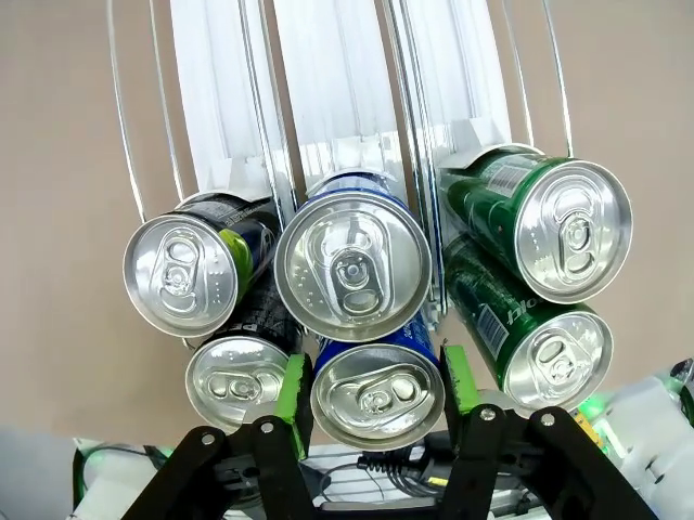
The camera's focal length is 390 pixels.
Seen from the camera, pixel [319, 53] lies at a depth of 0.22 m.
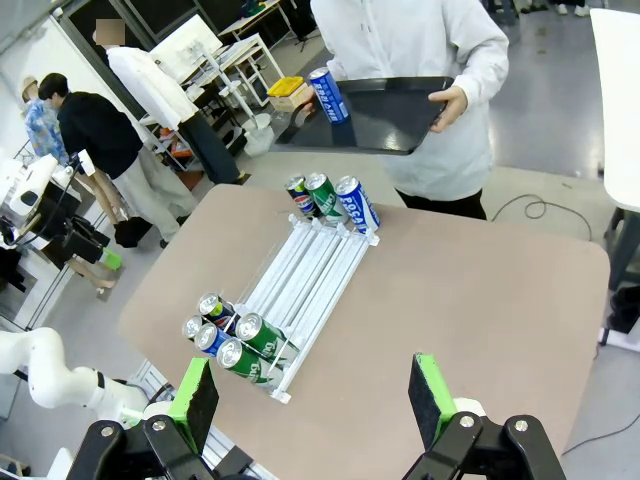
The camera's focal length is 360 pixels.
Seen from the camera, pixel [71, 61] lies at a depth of 3.07 m.
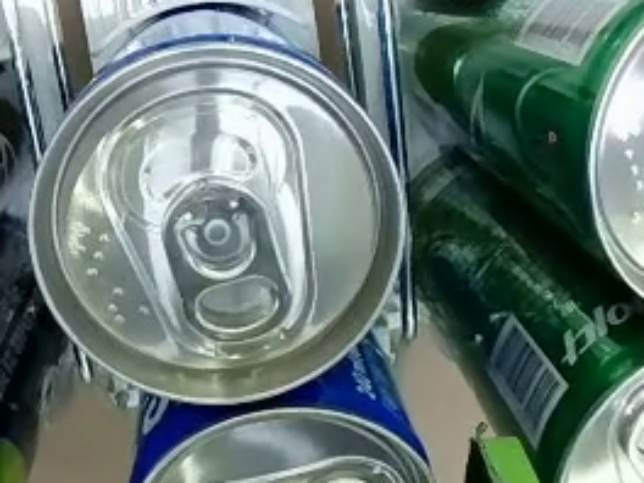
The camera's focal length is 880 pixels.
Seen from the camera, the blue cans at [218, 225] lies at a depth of 0.12 m.
